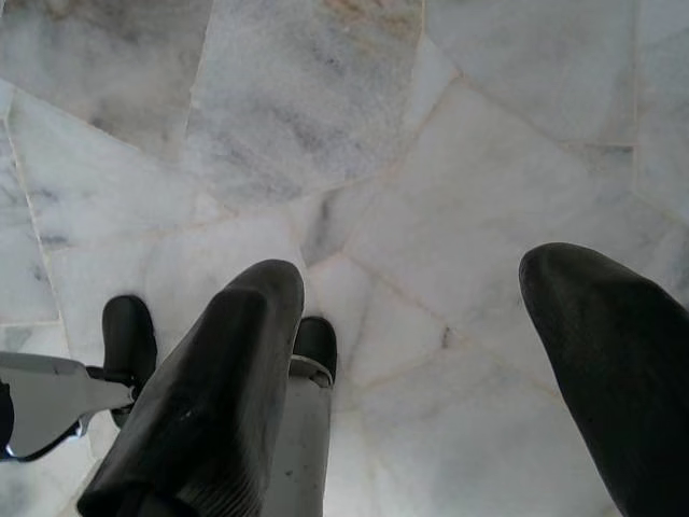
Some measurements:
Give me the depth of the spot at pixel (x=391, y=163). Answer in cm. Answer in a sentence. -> The camera sees the spot at pixel (x=391, y=163) at a depth of 62.8 cm.
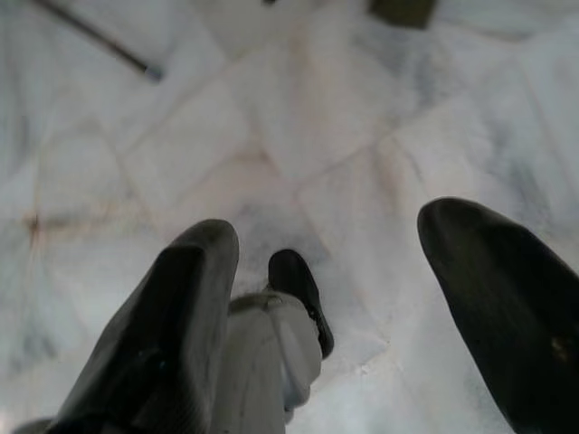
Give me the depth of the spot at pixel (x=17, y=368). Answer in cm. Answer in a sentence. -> The camera sees the spot at pixel (x=17, y=368) at a depth of 73.1 cm.
